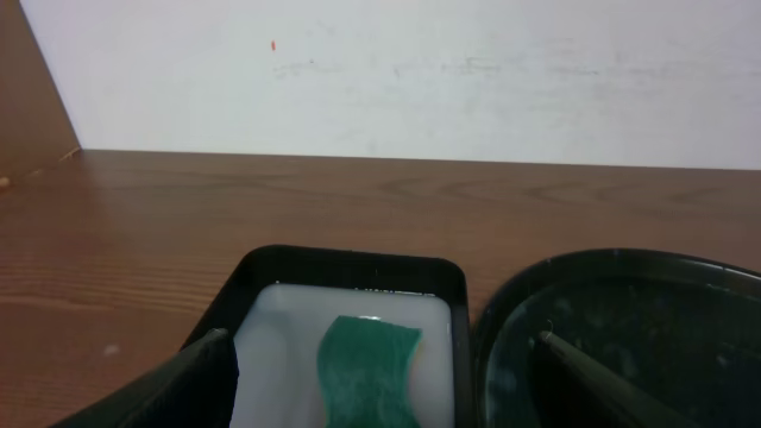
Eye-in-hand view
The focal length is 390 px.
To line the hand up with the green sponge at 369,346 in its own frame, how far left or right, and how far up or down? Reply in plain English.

The in-plane displacement from the gripper axis to the green sponge at 369,346 amounts to 0.9cm to the left and 11.9cm down.

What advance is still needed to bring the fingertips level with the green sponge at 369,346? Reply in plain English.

The approach-axis offset between the TCP and the green sponge at 369,346 is 12.0cm.

